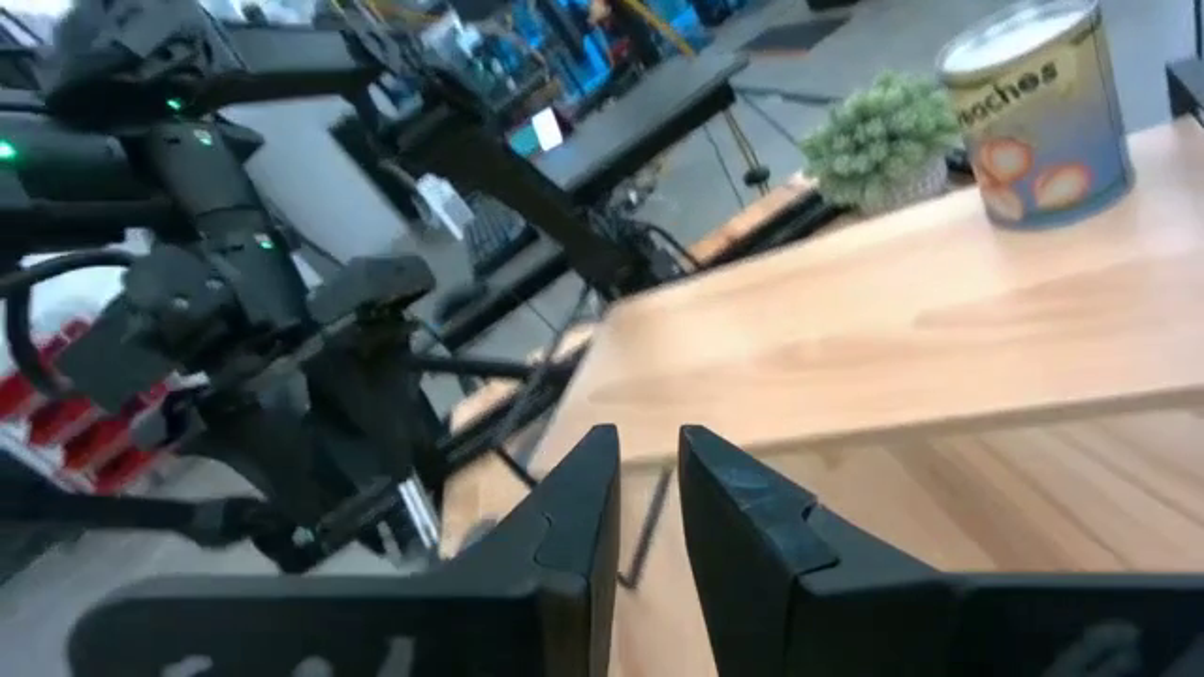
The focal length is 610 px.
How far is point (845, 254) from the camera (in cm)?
41.1
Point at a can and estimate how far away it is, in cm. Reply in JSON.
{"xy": [1026, 64], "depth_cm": 27.9}
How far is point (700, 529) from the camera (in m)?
0.090
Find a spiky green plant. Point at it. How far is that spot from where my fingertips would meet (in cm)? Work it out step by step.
Where the fingertips would meet: at (656, 446), depth: about 10.9 cm
Spiky green plant: at (888, 130), depth: about 59.7 cm
Ahead = object depth - fingertip depth = 59.7 - 10.9 = 48.8 cm
Right of the fingertips: about 27.7 cm
Down from the fingertips: about -22.7 cm
Straight-line distance = sqrt(ahead^2 + right^2 + down^2) = sqrt(48.8^2 + 27.7^2 + (-22.7)^2) = 60.5 cm
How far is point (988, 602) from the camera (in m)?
0.035
